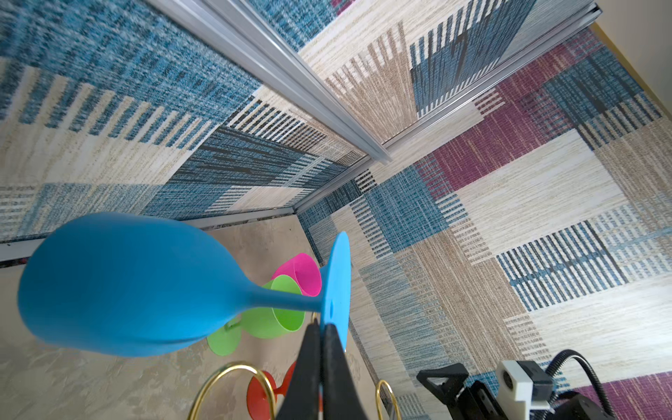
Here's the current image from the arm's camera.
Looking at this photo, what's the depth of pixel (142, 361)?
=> ~0.333 m
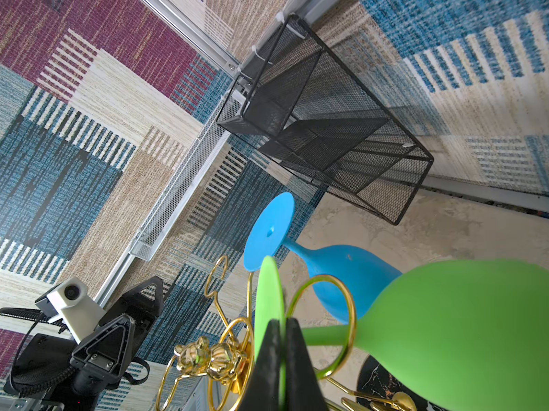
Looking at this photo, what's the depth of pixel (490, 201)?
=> ~0.365 m
